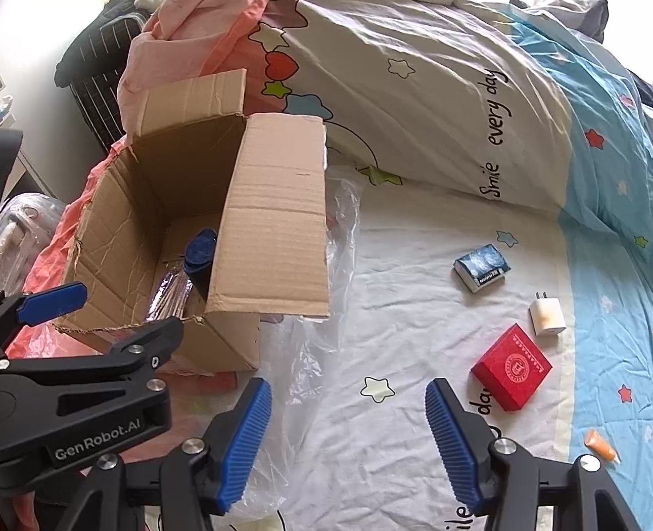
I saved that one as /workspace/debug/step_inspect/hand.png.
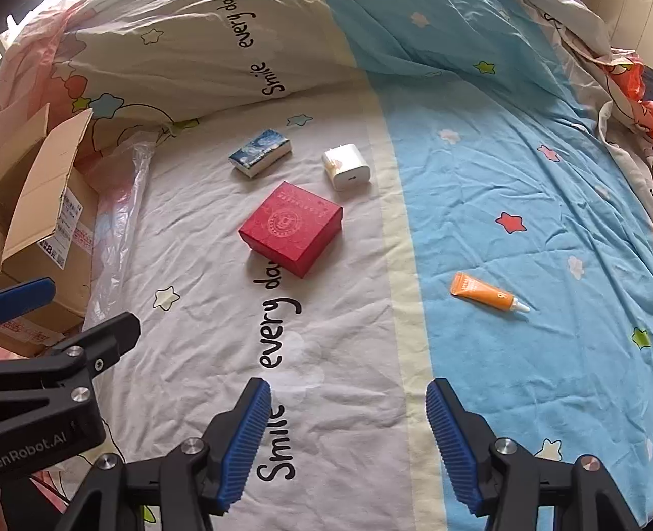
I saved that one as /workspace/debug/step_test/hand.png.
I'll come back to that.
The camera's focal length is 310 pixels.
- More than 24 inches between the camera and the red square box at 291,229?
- no
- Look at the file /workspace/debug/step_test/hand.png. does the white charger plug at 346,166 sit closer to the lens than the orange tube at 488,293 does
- no
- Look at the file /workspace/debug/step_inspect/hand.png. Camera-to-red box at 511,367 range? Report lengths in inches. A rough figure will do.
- 11 inches
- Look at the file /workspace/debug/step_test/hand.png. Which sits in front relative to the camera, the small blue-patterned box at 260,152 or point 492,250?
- point 492,250
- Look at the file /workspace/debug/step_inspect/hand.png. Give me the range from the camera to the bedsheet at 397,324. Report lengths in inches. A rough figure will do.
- 13 inches
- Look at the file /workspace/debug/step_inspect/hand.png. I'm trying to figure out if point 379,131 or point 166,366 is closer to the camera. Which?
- point 166,366
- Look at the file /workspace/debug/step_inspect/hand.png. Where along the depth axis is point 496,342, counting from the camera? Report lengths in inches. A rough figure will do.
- 11 inches
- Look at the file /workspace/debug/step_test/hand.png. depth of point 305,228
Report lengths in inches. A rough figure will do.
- 11 inches
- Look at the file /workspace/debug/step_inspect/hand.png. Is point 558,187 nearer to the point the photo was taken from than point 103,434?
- no
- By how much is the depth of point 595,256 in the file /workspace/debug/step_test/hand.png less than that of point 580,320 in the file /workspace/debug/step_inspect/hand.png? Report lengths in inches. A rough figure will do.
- 3 inches
